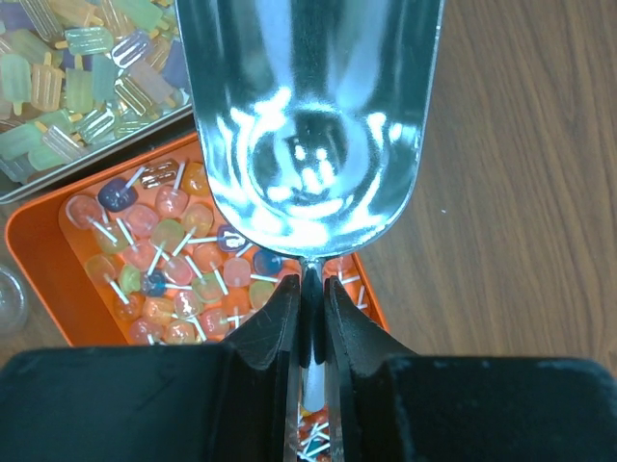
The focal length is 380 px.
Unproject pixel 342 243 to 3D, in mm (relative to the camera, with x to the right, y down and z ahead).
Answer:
(8, 2, 116)

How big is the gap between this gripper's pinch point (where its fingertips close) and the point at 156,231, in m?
0.164

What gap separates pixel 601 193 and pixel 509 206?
81 millimetres

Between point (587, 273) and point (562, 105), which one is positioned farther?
point (587, 273)

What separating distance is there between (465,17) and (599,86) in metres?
0.122

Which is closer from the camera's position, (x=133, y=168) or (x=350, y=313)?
(x=350, y=313)

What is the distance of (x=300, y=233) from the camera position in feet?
0.371

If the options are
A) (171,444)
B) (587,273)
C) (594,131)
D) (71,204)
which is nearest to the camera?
(171,444)

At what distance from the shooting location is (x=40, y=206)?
221 mm

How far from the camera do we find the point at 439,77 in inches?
10.85

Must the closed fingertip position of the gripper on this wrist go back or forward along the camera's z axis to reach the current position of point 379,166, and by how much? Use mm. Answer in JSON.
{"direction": "back", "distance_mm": 44}

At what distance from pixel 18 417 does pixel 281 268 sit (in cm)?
25.2

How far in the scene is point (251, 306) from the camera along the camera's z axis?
28.6 cm

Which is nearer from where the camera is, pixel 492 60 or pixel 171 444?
pixel 171 444

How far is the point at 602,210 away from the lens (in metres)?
0.313

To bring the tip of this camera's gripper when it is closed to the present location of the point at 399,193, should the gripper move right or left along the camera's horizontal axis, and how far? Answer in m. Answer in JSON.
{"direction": "right", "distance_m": 0.025}

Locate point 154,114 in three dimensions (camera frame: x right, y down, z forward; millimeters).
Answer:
(-107, -82, 250)

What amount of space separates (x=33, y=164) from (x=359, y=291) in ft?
0.793

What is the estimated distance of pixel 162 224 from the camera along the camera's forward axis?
0.877 feet

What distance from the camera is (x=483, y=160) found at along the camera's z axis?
29.3 centimetres

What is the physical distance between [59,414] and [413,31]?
101mm

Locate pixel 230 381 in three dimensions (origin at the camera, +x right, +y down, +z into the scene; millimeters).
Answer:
(-8, 13, 35)

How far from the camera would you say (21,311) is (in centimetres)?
27.7

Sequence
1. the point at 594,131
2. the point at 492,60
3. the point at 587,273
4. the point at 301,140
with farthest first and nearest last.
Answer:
1. the point at 587,273
2. the point at 594,131
3. the point at 492,60
4. the point at 301,140

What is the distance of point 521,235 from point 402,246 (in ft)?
0.332

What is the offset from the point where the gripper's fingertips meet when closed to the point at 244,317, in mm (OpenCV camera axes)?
(-53, 43, 138)

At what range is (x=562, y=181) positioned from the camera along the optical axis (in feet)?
0.996
